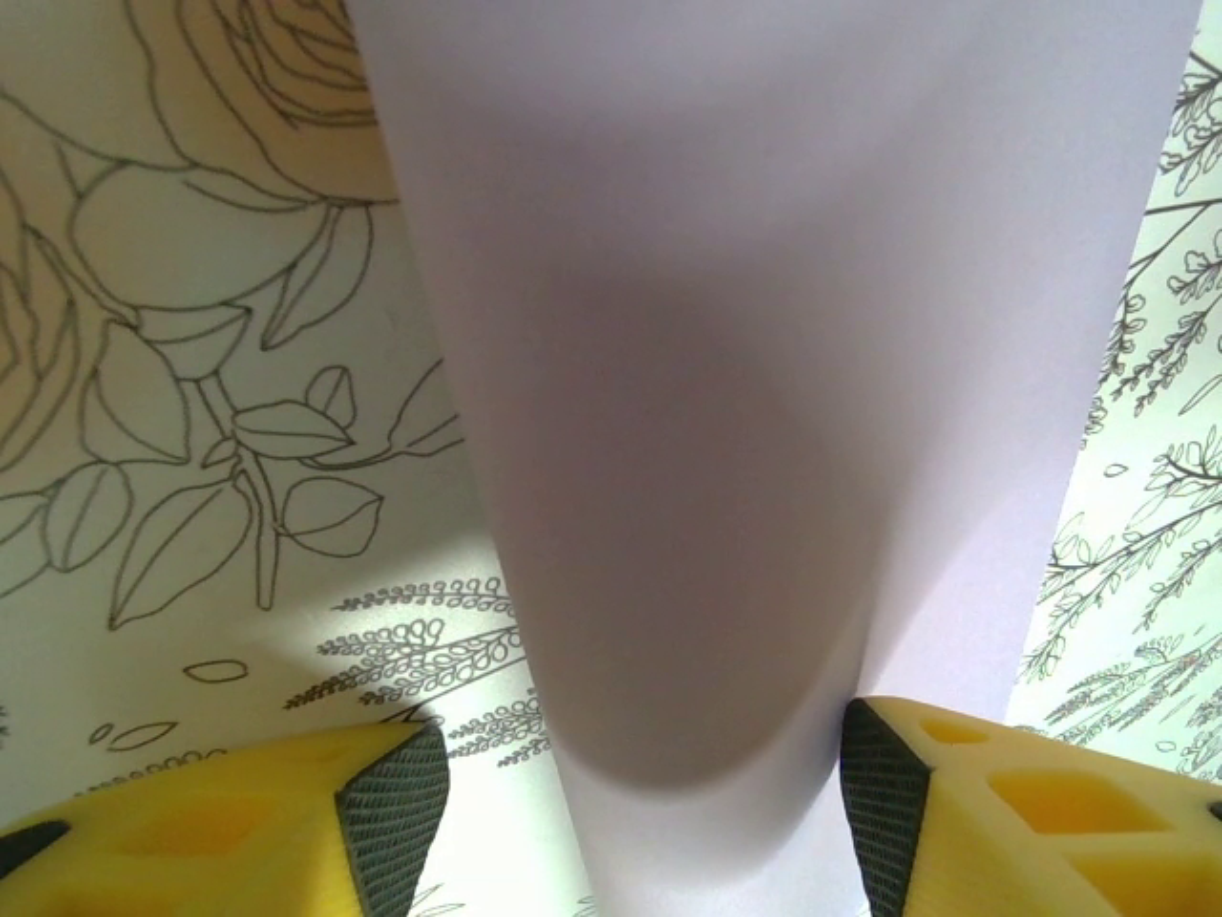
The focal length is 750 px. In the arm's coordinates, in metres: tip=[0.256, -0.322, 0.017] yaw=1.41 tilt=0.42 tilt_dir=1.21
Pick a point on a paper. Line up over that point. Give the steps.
Paper: at (764, 344)
Where the gripper would land: (626, 722)
Offset right in the image ≈ 0.016 m
Offset up in the image ≈ 0.048 m
Image right, in the arm's axes = (cos(yaw), sin(yaw)) = (cos(1.41), sin(1.41)) = (0.160, 0.987)
Image up, in the arm's axes = (-sin(yaw), cos(yaw)) = (-0.987, 0.160)
Move = offset right × image right + offset up × image up = 0.016 × (0.160, 0.987) + 0.048 × (-0.987, 0.160) = (-0.045, 0.023) m
Goal = tip + move = (0.256, -0.322) + (-0.045, 0.023) = (0.211, -0.299) m
Length of the move = √((-0.045)² + 0.023²) = 0.051 m
Lined up before the move (within 0.02 m)? 0.051 ≥ 0.02, so no
